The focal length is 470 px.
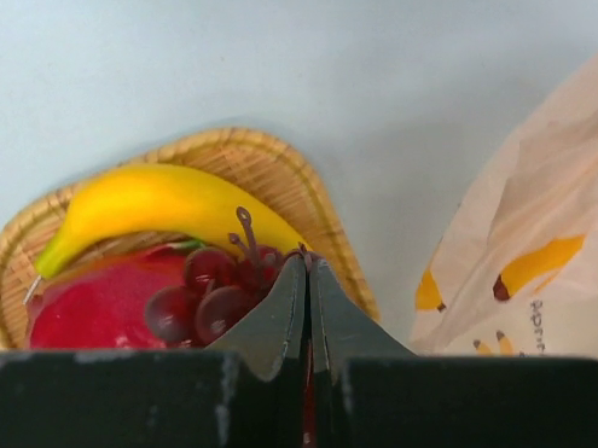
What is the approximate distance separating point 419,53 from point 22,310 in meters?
0.293

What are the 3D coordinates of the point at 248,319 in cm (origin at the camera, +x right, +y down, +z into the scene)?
(-1.0, 1.9, 9.6)

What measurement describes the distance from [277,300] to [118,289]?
12.3 cm

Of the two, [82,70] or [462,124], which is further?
[462,124]

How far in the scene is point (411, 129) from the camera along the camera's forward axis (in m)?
0.324

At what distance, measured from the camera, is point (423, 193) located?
0.327 meters

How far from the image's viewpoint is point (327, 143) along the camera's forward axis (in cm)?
31.0

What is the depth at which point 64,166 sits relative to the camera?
10.76 inches

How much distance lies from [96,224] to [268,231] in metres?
0.087

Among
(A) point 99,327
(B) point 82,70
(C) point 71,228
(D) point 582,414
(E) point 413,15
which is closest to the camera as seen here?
(D) point 582,414

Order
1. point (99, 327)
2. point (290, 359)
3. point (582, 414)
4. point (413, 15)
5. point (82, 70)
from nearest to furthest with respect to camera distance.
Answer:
point (582, 414) → point (290, 359) → point (99, 327) → point (82, 70) → point (413, 15)

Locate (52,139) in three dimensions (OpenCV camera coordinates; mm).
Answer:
(-141, -48, 271)

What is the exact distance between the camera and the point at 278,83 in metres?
0.301

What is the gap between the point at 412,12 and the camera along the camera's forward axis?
12.69 inches

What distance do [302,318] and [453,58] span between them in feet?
0.956

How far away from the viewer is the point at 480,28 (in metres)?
0.335

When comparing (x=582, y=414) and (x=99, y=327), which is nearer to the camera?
(x=582, y=414)

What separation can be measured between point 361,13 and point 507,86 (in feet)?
0.402

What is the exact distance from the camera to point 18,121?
0.877 feet

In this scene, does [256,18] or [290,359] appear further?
[256,18]

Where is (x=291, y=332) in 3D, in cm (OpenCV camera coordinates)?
(-0.1, 2.0, 8.9)

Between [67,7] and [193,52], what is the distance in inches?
2.92

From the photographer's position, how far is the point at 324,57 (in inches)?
12.13
